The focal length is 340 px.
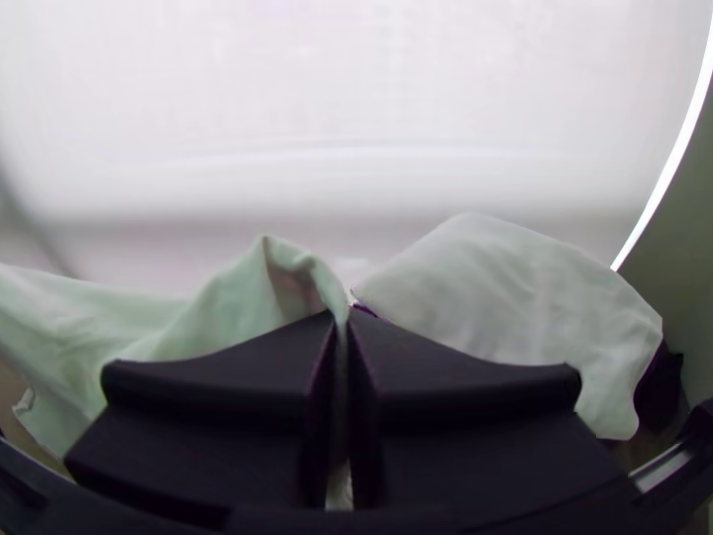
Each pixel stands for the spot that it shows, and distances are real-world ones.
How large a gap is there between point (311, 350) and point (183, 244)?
56.8 centimetres

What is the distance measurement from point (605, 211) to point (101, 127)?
2.990 ft

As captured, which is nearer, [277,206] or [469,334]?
[469,334]

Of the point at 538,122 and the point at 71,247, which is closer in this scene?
the point at 538,122

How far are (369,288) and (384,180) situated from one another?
0.21 metres

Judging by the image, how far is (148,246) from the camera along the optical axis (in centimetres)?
54.8

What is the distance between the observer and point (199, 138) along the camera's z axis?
403mm

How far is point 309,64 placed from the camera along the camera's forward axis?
0.34 meters

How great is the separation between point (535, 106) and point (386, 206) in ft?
0.89

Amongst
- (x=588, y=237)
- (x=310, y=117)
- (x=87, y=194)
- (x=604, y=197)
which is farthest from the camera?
(x=588, y=237)

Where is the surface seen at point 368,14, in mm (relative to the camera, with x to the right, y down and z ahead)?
(17, -276, 299)

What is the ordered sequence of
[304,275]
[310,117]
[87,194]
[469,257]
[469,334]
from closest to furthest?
1. [304,275]
2. [469,334]
3. [469,257]
4. [310,117]
5. [87,194]

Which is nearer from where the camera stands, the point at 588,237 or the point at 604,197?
the point at 604,197

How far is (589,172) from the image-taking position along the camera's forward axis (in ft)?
1.58

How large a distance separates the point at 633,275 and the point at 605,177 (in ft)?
0.96

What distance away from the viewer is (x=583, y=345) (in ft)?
0.82

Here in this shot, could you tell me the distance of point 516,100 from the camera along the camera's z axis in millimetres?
387

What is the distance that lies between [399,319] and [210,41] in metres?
0.37

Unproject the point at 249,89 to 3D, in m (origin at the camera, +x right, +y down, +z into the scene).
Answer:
(-0.131, -0.215, 0.360)

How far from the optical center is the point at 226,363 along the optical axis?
0.06 meters

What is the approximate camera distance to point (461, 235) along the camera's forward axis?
0.35 metres

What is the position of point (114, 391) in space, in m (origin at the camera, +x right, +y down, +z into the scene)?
(-0.035, 0.019, 0.038)

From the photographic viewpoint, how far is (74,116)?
338 millimetres
